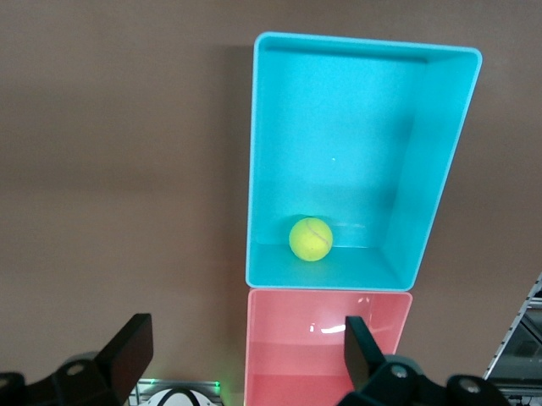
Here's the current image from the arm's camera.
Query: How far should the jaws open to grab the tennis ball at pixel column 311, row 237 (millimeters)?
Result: 64 millimeters.
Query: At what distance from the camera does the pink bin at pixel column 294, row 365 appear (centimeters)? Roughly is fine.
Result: 67 centimeters.
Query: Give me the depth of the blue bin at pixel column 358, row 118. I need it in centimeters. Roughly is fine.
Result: 46 centimeters.
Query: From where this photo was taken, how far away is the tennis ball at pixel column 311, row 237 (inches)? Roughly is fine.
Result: 19 inches.
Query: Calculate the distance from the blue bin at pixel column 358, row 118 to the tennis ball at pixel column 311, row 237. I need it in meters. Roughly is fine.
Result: 0.18 meters.
